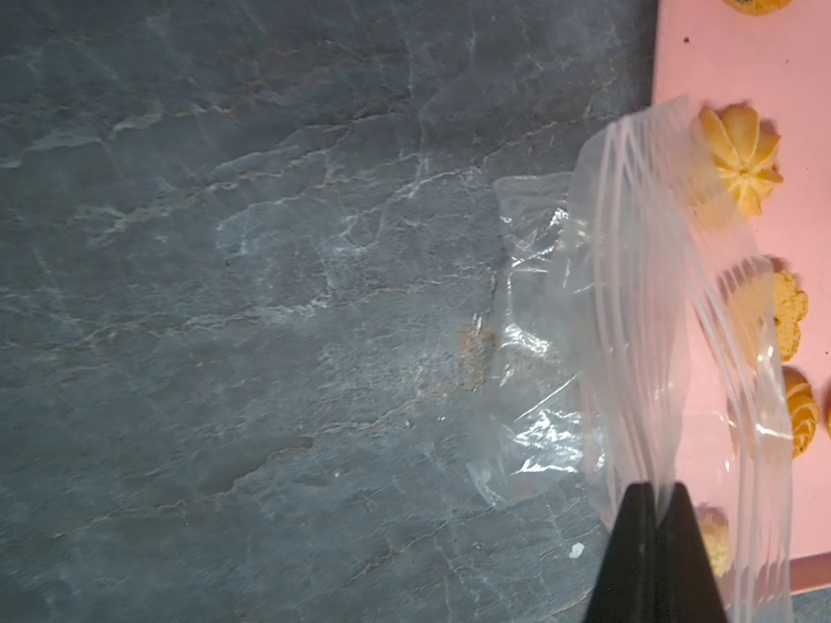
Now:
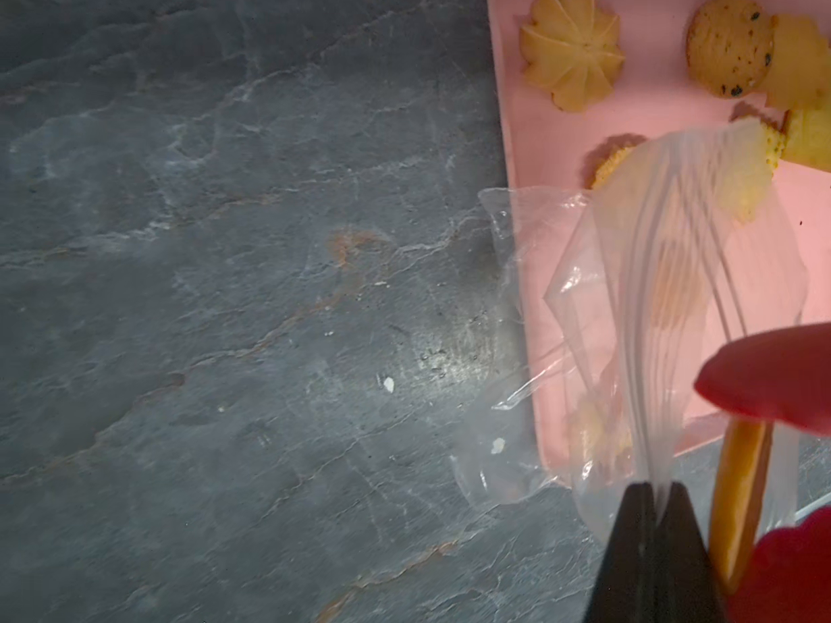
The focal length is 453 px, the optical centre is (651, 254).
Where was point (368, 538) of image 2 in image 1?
[438, 617]
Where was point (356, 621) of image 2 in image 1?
out of view
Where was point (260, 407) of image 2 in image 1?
[369, 478]
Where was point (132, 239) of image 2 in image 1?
[295, 314]
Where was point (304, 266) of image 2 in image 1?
[431, 353]
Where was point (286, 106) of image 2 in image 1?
[444, 205]
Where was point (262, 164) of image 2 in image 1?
[414, 256]
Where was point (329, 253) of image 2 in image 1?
[456, 344]
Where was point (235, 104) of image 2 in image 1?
[401, 200]
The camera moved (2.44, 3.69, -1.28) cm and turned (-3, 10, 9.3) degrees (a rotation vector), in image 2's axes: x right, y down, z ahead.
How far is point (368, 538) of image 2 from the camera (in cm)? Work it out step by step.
In image 1: (438, 617)
Lens distortion: small, but non-square pixels can throw off triangulation
Depth by eye ≈ 20.4 cm
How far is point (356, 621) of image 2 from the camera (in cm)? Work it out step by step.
In image 1: out of view, so can't triangulate
Depth by eye ≈ 21.3 cm
